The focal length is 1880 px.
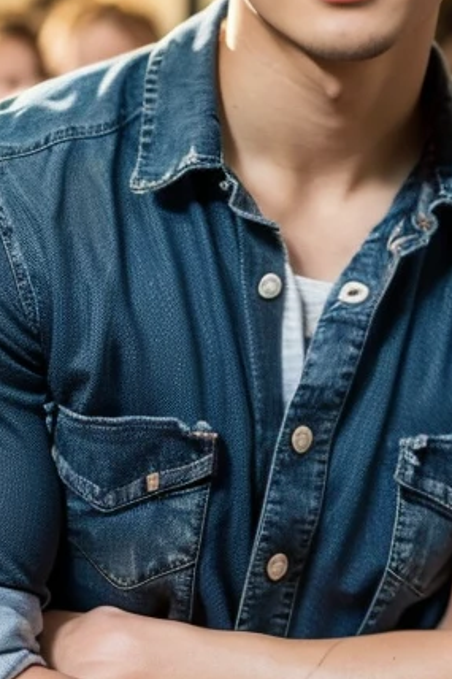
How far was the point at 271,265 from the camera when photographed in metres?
1.30

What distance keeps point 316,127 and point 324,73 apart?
0.17ft

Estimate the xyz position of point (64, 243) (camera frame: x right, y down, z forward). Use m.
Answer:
(-0.11, -0.06, 1.24)

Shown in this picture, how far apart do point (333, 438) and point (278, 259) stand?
13 cm

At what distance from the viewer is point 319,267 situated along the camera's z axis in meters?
1.34

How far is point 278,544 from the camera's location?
130cm

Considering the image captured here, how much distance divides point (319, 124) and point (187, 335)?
18 cm

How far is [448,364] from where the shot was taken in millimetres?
1333

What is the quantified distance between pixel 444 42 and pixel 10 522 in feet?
15.9

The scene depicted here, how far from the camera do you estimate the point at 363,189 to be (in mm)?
1357

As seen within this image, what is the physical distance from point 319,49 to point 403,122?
0.55 ft

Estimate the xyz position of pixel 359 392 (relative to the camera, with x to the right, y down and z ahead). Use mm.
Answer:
(93, 37, 1313)

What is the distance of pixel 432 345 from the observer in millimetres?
1333

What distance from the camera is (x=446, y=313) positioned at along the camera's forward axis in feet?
4.39

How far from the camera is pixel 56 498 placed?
1.25m

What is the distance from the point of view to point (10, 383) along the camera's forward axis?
1227 mm

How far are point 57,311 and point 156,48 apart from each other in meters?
0.23

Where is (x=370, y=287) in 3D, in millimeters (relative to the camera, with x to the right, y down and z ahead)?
(100, -36, 1307)
